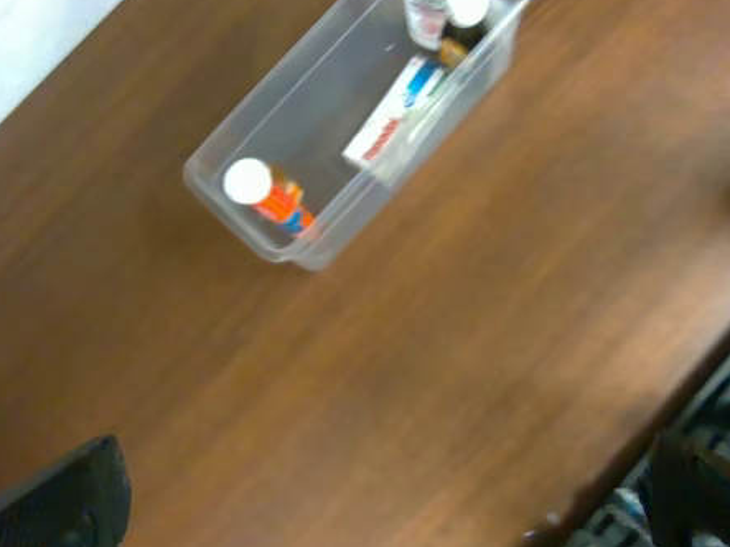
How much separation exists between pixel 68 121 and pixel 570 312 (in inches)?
23.18

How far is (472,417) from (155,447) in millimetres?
299

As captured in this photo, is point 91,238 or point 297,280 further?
point 91,238

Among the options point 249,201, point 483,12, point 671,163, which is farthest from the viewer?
point 671,163

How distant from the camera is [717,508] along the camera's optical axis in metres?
0.07

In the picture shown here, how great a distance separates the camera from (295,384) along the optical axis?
0.50 meters

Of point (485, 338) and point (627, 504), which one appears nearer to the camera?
point (627, 504)

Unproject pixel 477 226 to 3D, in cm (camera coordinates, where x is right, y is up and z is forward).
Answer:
(10.6, 4.4, 49.8)

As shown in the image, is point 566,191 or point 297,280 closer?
point 566,191

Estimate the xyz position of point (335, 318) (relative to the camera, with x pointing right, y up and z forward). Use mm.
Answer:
(-27, -43, 507)

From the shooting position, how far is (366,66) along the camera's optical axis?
544 millimetres

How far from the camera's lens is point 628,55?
1.654ft

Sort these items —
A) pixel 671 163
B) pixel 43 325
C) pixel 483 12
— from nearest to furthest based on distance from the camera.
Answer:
pixel 483 12
pixel 671 163
pixel 43 325

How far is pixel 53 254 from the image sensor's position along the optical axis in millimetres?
592

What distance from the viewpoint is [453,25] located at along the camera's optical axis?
1.482ft

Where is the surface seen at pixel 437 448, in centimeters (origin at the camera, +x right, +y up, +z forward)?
(6.3, -15.2, 46.1)

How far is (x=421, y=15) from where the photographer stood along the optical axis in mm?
501

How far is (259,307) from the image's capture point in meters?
0.53

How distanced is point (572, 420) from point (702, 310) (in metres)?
0.15

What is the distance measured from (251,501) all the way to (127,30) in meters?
0.55

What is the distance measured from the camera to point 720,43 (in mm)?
487

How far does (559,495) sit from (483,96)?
374 mm

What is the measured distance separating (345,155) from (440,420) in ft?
0.85
